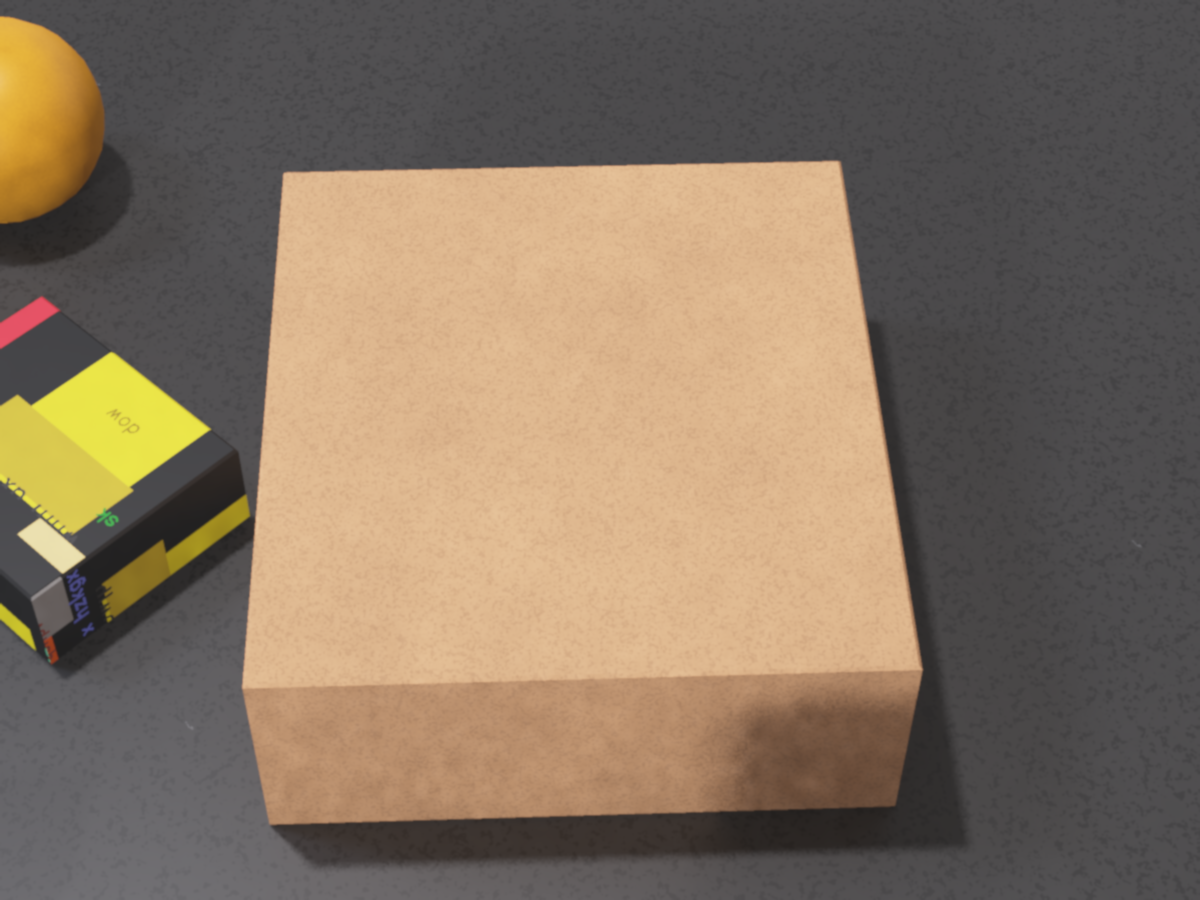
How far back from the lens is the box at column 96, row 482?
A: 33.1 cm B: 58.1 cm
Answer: B
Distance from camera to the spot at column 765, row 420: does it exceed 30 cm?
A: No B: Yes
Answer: B
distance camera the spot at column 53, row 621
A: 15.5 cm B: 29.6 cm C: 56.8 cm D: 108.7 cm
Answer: C
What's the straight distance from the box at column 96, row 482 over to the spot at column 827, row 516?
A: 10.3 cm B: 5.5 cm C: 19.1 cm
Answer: C
